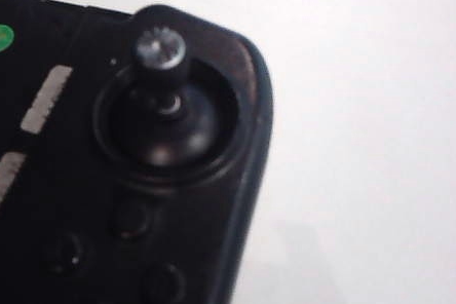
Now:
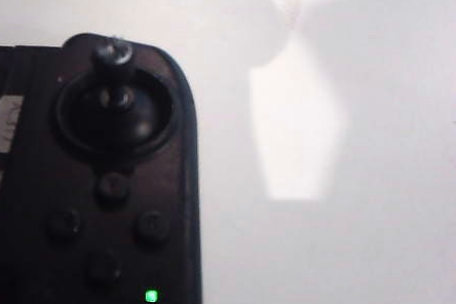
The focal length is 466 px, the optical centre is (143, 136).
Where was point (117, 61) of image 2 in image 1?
moved
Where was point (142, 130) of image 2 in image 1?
moved
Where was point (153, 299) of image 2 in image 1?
moved
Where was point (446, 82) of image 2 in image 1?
out of view
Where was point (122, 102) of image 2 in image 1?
moved
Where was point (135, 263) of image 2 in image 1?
moved
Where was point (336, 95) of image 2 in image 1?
out of view
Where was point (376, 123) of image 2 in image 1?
out of view
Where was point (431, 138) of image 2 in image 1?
out of view
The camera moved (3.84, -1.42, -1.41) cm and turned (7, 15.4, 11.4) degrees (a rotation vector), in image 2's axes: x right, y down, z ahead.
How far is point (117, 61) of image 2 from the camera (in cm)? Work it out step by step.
In image 1: it moved, so can't triangulate
Depth by eye ≈ 9.9 cm
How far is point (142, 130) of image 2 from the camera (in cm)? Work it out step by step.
In image 1: it moved, so can't triangulate
Depth by eye ≈ 10.6 cm
